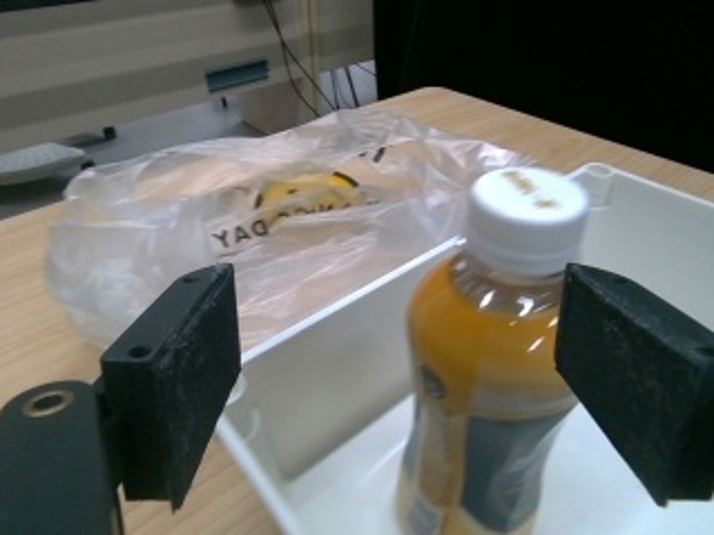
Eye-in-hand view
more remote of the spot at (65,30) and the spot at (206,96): The spot at (206,96)
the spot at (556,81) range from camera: 1.42 m
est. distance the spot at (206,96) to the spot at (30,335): 1.32 m
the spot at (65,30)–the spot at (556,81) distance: 1.33 m
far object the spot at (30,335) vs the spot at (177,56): The spot at (177,56)
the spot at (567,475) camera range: 0.24 m
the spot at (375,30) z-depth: 1.56 m
